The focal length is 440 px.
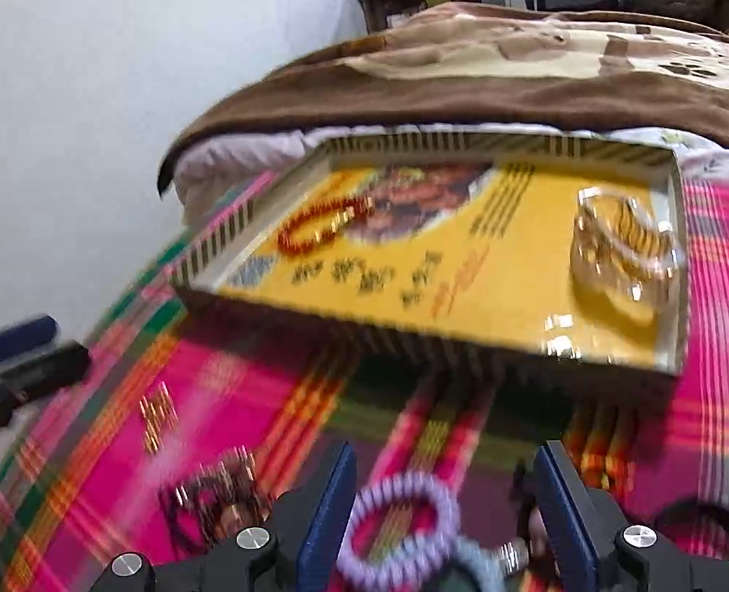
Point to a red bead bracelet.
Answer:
[320,228]

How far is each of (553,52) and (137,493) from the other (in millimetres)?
1045

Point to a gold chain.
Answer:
(156, 415)

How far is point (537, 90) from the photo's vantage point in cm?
64.2

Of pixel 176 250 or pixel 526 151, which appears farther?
pixel 176 250

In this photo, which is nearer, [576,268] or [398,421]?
[398,421]

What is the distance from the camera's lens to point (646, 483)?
0.455 feet

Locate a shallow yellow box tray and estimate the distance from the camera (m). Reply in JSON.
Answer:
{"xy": [372, 332], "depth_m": 0.212}

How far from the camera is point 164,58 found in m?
1.31

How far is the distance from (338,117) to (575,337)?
590mm

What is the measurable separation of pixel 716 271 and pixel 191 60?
1.73 m

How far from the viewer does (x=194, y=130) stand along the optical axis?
2.570 feet

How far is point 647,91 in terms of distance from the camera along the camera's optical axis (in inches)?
23.39

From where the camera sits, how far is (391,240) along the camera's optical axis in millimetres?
308

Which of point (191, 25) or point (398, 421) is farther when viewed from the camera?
point (191, 25)

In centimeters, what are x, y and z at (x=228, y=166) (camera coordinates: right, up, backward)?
(-24.0, 22.6, -72.4)

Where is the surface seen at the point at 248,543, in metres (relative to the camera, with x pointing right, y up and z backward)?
(-0.024, -0.045, -0.073)

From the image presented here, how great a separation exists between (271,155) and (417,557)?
0.66 metres

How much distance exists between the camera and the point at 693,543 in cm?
11.2

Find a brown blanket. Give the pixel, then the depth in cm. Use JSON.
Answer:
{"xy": [589, 67], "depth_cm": 72.3}

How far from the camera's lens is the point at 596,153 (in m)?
0.30
